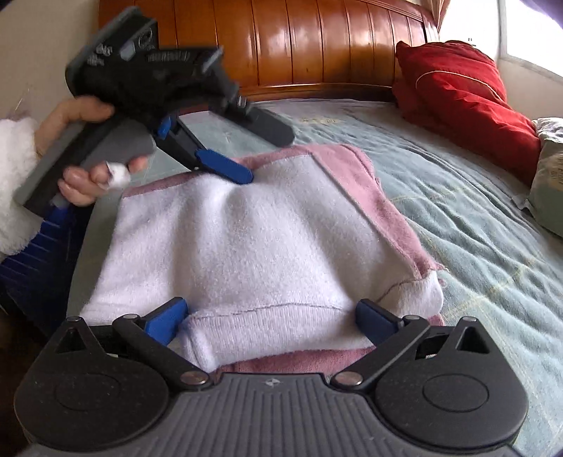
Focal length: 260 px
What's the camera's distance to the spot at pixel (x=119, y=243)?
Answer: 192 mm
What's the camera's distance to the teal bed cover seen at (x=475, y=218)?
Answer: 271 mm
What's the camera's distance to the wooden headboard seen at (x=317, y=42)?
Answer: 729 mm
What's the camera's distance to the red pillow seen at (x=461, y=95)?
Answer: 479 mm
